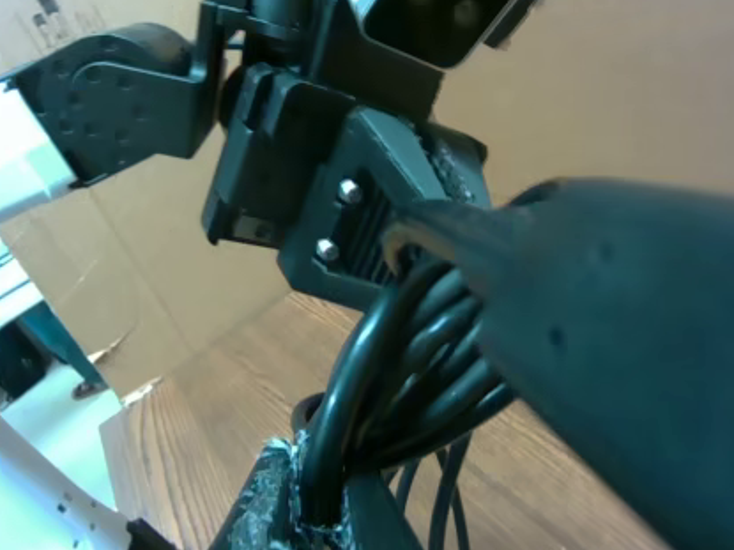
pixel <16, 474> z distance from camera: 38 centimetres.
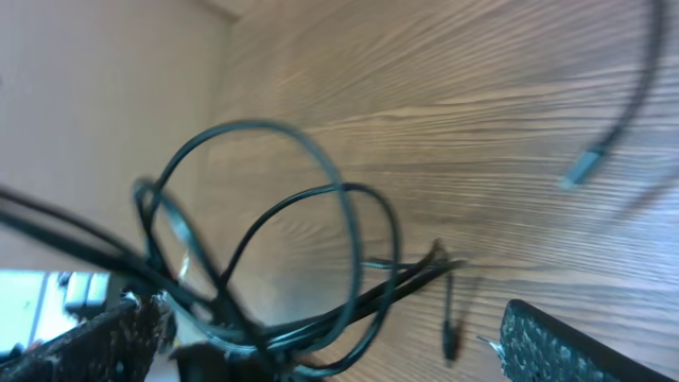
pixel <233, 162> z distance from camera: 82 centimetres.
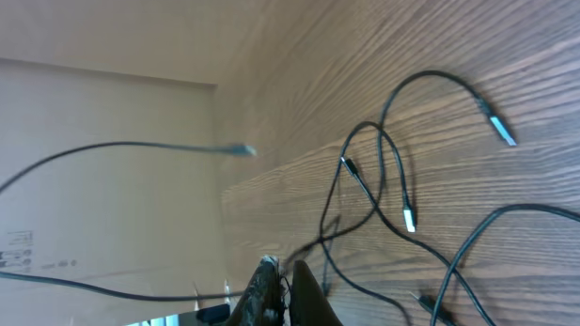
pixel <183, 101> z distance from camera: 108 centimetres.
